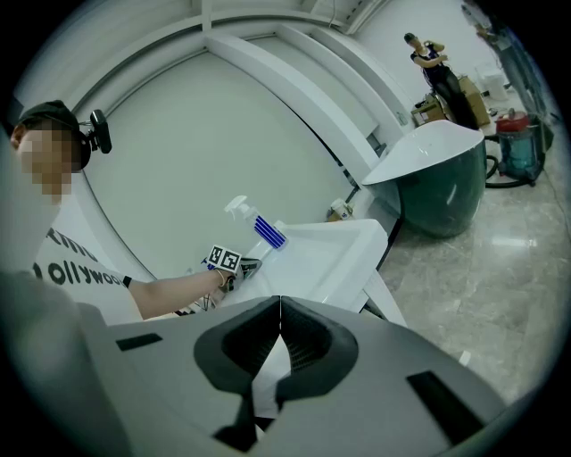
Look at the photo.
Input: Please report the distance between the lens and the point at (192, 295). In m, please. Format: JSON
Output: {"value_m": 0.333}
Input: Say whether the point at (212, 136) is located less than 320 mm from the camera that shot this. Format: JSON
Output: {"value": false}
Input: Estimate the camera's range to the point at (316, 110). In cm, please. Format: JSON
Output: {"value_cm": 79.3}
